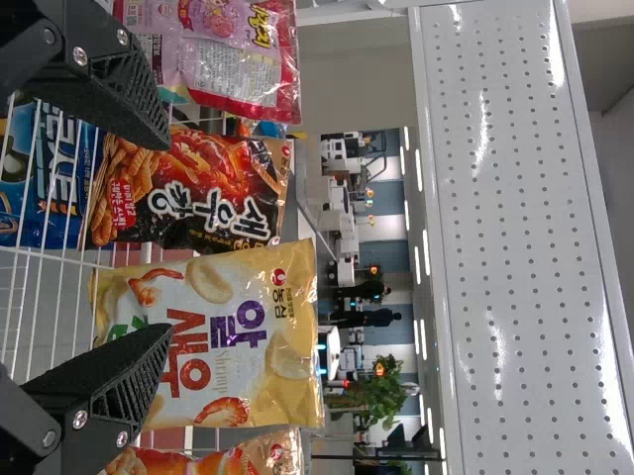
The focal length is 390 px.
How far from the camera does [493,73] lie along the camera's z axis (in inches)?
18.23

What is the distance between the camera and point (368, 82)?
2.06 m

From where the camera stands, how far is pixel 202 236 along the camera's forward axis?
0.42 meters

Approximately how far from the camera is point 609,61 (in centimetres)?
188.5

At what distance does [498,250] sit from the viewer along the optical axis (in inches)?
16.57

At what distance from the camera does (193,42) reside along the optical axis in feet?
1.41

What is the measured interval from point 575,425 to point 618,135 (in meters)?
2.44

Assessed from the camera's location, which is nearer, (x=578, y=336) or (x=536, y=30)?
(x=578, y=336)

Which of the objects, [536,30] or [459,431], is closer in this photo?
[459,431]

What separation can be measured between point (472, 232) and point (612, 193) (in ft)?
7.79

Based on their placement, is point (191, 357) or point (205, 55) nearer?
point (191, 357)

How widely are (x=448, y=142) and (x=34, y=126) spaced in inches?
17.68

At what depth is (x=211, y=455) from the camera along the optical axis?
1.208 feet

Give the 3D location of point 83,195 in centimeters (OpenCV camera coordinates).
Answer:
(-25.9, -4.3, 42.2)

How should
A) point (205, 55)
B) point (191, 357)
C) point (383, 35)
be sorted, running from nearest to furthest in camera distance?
1. point (191, 357)
2. point (205, 55)
3. point (383, 35)

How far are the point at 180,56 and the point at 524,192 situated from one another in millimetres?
407

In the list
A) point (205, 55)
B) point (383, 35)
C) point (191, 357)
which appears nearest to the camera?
point (191, 357)

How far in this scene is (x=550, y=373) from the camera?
38.7 cm

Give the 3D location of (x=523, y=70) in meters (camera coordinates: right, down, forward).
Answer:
(0.240, -0.196, 0.460)

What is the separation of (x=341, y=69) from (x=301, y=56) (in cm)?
21.3

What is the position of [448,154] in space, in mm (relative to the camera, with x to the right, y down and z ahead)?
(147, -94, 452)

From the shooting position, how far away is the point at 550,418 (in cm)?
37.9

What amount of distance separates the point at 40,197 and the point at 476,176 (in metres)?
0.47
